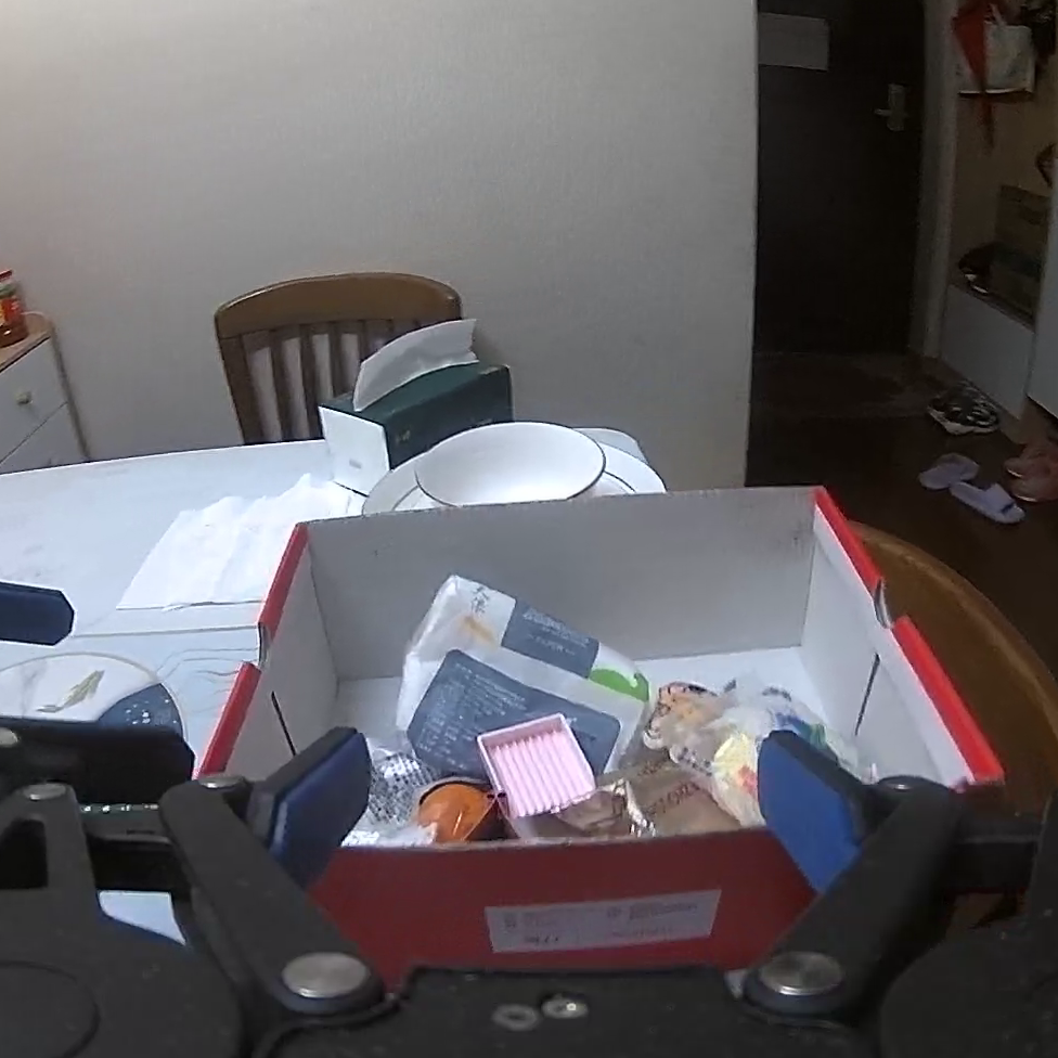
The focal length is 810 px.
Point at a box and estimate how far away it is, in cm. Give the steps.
Position in the image: (442, 402)
Edge pixels: (328, 451), (511, 401)
Span in pixels = √((511 - 328)² + (451 - 401)²) = 190 px
Actual span ≈ 16.2 cm
Distance = focal length × actual span / span in pixels = 810 × 16.2 / 190 = 69.1 cm
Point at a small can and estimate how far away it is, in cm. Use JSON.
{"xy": [2, 300], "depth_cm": 114.7}
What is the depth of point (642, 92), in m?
1.14
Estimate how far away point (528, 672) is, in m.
0.38
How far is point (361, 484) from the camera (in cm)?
64.5
